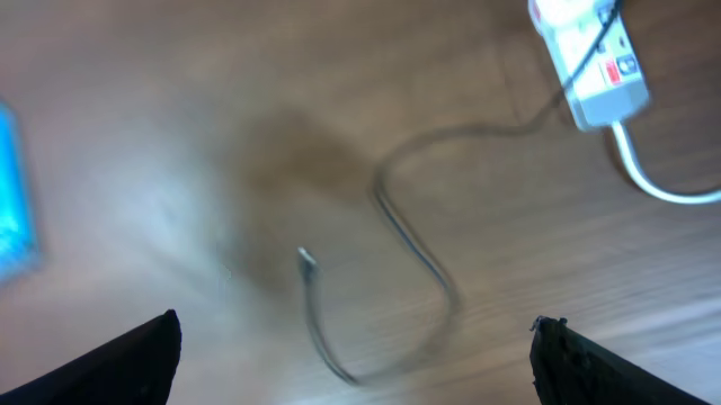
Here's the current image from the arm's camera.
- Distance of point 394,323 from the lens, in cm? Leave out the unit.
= 41.6
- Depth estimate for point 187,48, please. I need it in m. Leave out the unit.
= 0.463
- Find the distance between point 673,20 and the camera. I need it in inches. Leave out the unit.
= 14.5
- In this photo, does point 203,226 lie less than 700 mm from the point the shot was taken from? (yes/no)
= yes
